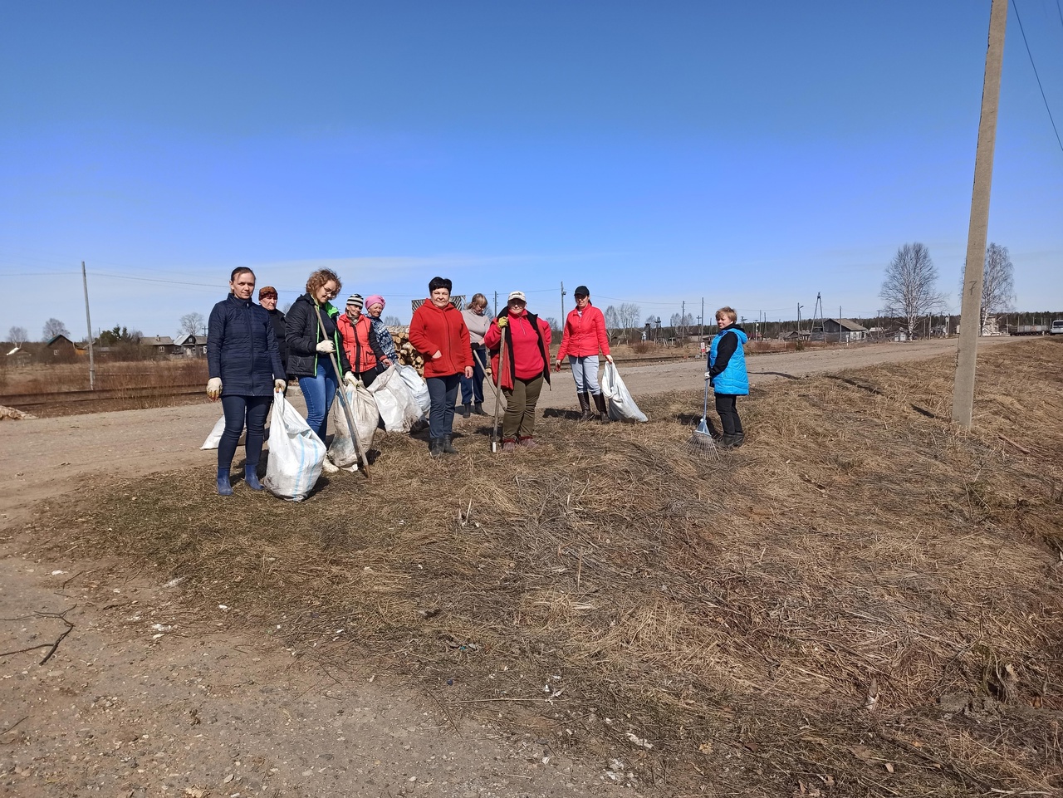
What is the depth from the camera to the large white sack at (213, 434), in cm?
680.5
